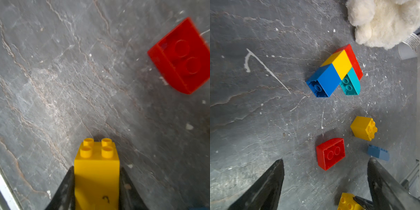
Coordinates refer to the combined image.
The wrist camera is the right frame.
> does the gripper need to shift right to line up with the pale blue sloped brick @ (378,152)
yes
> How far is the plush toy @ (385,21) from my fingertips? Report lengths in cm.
I'd put it at 26.9 cm.
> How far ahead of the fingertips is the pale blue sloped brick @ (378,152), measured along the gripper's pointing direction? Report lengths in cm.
13.6 cm in the pointing direction.
